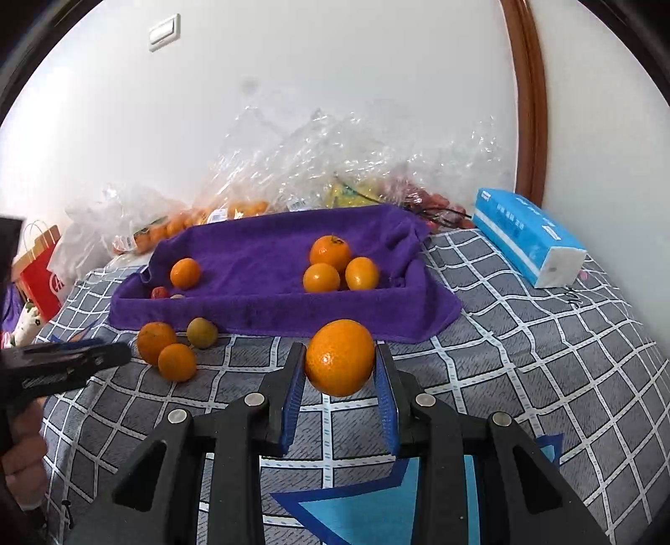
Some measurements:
Next: the purple towel at (254, 262) or the blue tissue pack, which is closer to the camera?
Answer:
the blue tissue pack
Estimate depth: the greenish fruit at (201, 332). Answer in millimetres.
Answer:
194 millimeters
To grasp the orange at (340, 352), what opening width is needed (millimetres)?
Answer:
30 millimeters
what is distance of the orange at (340, 352) to the camera
Answer in millimetres.
Answer:
106 millimeters
